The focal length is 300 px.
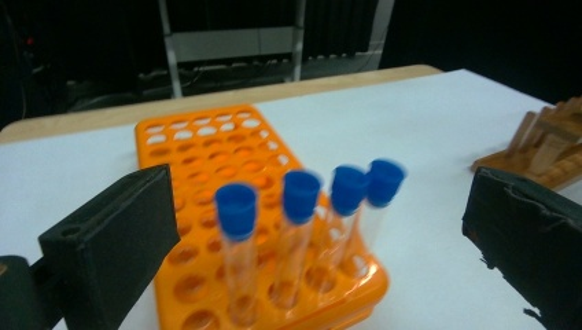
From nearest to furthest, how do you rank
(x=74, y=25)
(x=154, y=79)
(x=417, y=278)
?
(x=417, y=278), (x=74, y=25), (x=154, y=79)

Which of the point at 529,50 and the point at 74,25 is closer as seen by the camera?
the point at 529,50

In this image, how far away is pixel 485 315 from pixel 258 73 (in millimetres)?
2173

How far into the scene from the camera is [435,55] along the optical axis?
1.24m

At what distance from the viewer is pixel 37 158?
1.021 feet

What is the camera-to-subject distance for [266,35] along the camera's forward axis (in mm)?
1767

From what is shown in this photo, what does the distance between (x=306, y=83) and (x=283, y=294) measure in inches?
18.65

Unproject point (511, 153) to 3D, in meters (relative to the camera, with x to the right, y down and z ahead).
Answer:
(0.257, -0.015, 0.346)

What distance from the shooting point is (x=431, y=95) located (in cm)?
51.6

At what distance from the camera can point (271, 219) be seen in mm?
204

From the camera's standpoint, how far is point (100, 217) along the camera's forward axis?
60 millimetres

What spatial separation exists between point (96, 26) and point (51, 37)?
397 millimetres

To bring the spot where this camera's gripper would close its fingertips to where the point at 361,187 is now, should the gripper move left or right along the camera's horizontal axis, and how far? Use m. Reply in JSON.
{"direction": "right", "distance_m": 0.020}

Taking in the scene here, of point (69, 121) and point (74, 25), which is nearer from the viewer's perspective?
point (69, 121)

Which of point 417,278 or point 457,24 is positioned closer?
point 417,278

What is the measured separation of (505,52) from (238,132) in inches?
42.48

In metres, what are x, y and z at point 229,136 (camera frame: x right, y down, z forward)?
(-0.058, -0.027, 0.282)

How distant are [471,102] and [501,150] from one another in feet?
0.49

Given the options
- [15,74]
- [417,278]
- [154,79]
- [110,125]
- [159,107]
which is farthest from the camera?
[154,79]

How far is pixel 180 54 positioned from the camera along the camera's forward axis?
5.308 feet

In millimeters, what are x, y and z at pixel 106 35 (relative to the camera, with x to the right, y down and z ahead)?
(-885, -625, 1416)

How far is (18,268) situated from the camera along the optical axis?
49mm

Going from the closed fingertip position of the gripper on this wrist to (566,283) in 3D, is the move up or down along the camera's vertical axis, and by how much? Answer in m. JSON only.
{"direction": "down", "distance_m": 0.016}

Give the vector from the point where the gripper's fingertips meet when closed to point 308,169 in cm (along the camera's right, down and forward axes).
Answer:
(0.9, -0.3, 21.5)

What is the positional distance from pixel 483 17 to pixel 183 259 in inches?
49.38

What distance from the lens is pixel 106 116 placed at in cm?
42.3

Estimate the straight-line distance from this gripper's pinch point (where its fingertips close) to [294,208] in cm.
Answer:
1.4
